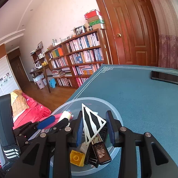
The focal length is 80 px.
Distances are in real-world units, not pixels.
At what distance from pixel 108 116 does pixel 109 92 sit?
22.3 centimetres

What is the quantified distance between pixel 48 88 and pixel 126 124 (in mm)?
2329

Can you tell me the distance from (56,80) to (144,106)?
2324mm

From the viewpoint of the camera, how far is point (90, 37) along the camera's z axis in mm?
1144

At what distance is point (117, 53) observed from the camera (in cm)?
121.0

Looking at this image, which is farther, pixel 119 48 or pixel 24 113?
pixel 119 48

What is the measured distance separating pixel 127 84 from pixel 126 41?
1045mm

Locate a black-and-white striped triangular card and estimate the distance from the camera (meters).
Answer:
(91, 123), 0.095 meters

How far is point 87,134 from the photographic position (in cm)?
8.7

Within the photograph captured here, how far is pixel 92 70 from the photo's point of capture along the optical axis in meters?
1.49

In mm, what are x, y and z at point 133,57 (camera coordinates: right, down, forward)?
(665, -480, 1100)

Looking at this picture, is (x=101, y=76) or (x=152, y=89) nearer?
(x=152, y=89)

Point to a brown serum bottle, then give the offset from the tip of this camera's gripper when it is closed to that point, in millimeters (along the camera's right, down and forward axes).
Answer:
(102, 153), offset (8, 52, -35)

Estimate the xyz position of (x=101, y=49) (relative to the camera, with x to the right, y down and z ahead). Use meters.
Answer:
(0.174, -0.576, 1.102)

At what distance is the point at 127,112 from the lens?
21.3 centimetres

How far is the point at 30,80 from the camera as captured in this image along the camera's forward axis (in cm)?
424.9

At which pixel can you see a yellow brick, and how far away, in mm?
[76, 157], 132 mm

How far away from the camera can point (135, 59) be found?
108.4 cm

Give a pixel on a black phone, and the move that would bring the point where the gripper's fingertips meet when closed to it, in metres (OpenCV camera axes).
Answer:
(165, 78), offset (0.322, -0.090, 0.121)

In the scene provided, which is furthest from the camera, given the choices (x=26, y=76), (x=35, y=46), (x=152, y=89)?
(x=26, y=76)

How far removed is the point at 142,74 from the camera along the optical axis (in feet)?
1.11
